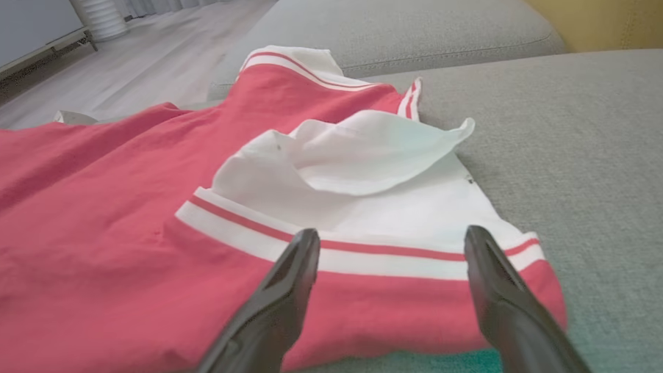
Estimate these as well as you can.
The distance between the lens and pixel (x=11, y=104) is 2077 mm.
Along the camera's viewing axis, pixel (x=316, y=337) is 122 mm out.
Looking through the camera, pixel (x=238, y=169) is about 166 mm away.
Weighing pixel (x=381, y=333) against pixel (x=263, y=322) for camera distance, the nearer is pixel (x=263, y=322).
